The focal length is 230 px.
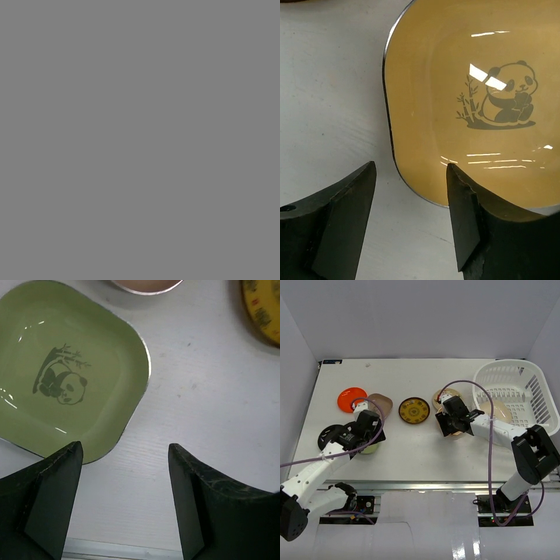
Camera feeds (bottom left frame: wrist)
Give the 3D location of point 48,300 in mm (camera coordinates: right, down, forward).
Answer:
(-82, -107, 202)

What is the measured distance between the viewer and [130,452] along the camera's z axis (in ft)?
0.84

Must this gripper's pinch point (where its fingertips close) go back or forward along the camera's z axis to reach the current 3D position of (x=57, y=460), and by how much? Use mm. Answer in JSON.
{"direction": "back", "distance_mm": 41}

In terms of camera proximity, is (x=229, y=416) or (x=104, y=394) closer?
(x=104, y=394)

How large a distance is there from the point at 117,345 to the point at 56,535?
17.7 centimetres

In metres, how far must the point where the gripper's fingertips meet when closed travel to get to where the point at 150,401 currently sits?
0.11

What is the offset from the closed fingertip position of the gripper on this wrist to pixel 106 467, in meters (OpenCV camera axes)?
(-0.027, 0.035, 0.105)

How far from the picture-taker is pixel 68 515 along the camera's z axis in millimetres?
120

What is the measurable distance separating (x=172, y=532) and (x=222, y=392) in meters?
0.18

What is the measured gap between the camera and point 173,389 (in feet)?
0.82

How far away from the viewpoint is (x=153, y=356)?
24.1 cm

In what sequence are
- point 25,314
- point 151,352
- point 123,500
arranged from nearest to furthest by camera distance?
1. point 25,314
2. point 151,352
3. point 123,500

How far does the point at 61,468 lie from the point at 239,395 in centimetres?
22.1

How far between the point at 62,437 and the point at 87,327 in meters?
0.11

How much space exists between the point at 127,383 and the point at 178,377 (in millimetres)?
58

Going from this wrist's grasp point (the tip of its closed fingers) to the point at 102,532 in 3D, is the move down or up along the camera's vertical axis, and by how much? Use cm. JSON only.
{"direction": "down", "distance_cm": 11.5}

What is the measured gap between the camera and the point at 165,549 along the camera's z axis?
285 millimetres

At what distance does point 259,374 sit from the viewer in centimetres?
26.3

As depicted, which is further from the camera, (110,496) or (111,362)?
(110,496)

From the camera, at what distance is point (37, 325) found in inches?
8.45

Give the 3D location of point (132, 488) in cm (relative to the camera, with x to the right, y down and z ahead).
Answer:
(-0.9, 8.0, 26.3)

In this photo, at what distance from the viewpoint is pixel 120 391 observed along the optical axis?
0.24 metres

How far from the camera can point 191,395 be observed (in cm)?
25.4

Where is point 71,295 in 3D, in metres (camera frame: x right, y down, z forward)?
(-0.059, -0.107, 0.194)

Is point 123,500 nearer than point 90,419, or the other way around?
point 90,419

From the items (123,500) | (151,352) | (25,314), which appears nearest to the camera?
(25,314)

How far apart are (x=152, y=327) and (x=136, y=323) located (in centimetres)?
1.7
